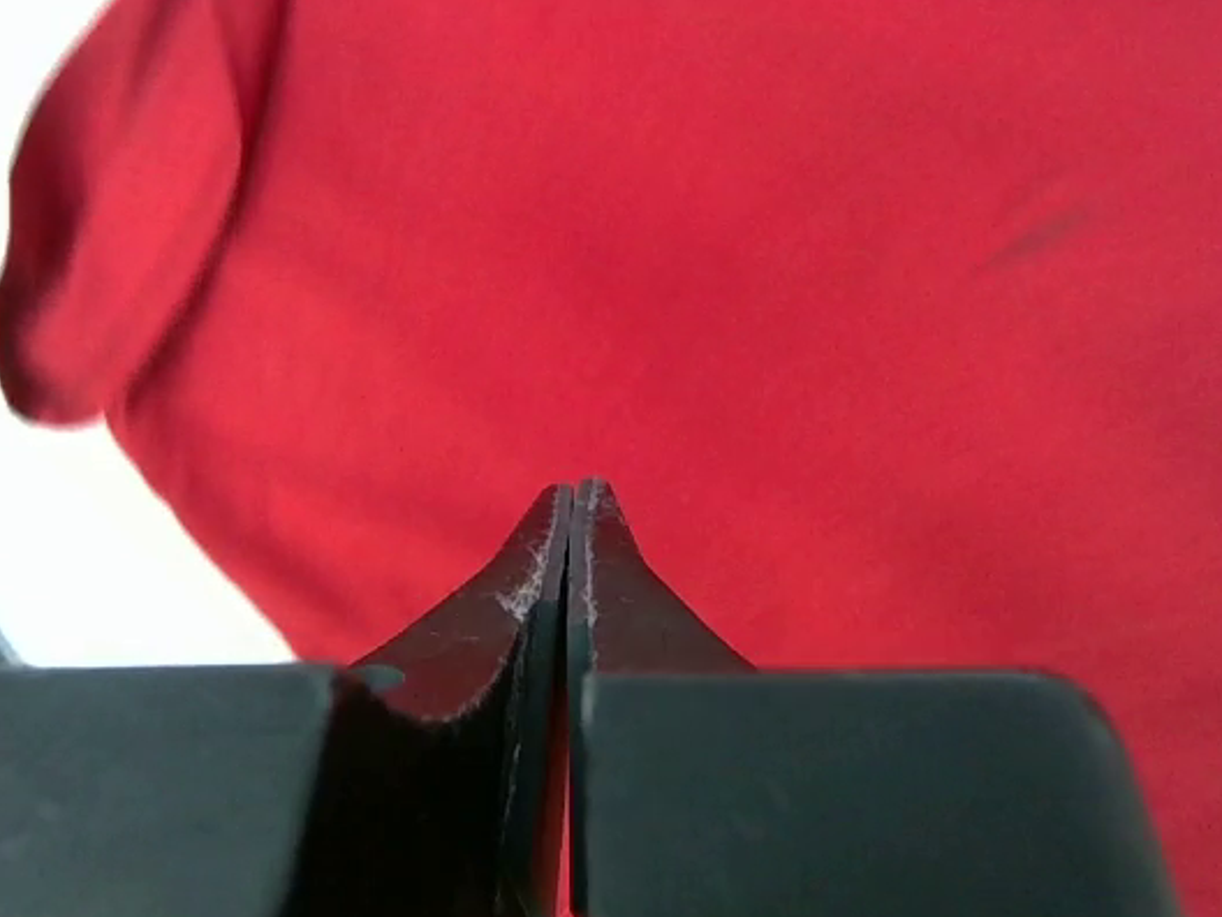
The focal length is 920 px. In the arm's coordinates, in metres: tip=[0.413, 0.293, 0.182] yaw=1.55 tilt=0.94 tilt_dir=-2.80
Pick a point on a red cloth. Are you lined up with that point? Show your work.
Red cloth: pixel (855, 191)
Where the gripper would land if lowered vertically: (804, 435)
Gap right in the image: about 0.016 m
Gap up in the image: about 0.072 m
Image right, in the arm's axes = (cos(yaw), sin(yaw)) = (cos(1.55), sin(1.55)) = (0.021, 1.000)
Image up, in the arm's axes = (-sin(yaw), cos(yaw)) = (-1.000, 0.021)
Move = gap right * image right + gap up * image up = 0.016 * (0.021, 1.000) + 0.072 * (-1.000, 0.021) = (-0.072, 0.018) m
New position = tip + move = (0.413, 0.293) + (-0.072, 0.018) = (0.341, 0.311) m
Distance to move = sqrt((-0.072)^2 + 0.018^2) = 0.074 m
Lined up (within 0.02 m)? 0.074 >= 0.02, so no
